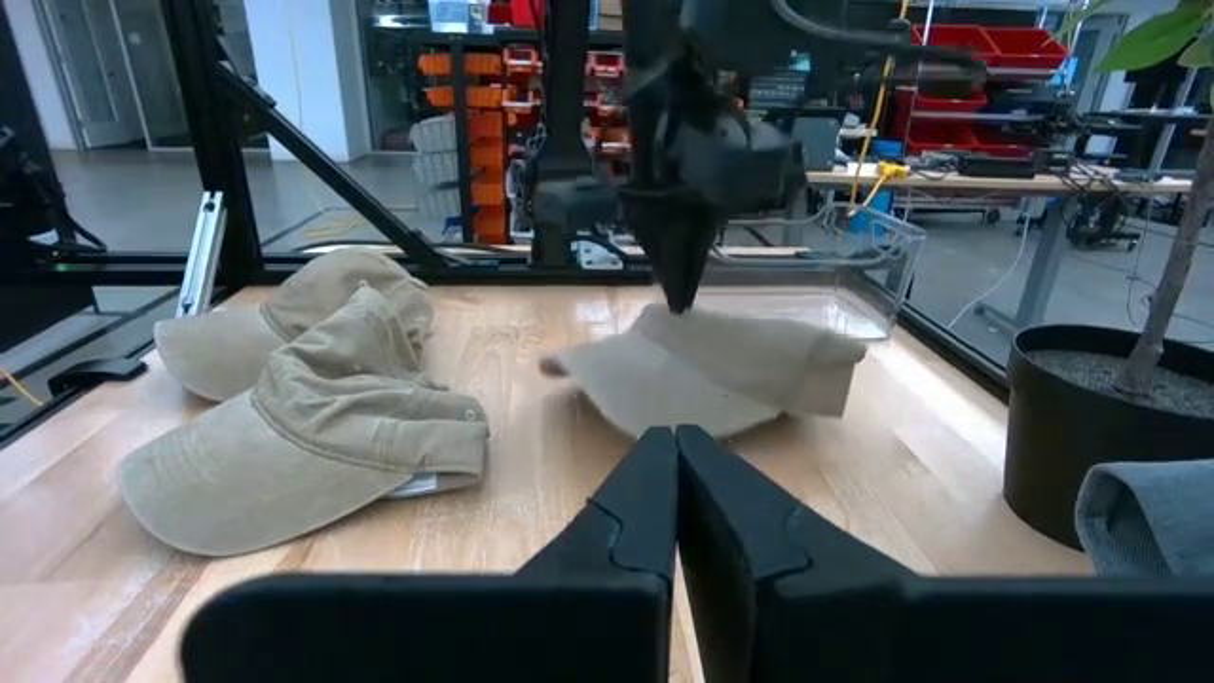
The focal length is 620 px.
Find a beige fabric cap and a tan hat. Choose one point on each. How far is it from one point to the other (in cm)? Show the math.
Beige fabric cap: pixel (217, 344), depth ≈ 45.9 cm
Tan hat: pixel (706, 369), depth ≈ 42.5 cm
Offset in the image plane ≈ 36.2 cm
Depth offset = 45.9 - 42.5 = 3.4 cm
Distance = √(offset in the image plane² + depth offset²) = √(36.2² + 3.4²) = 36.4 cm
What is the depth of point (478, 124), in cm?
237.7
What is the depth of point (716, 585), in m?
0.077
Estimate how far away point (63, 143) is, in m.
4.370
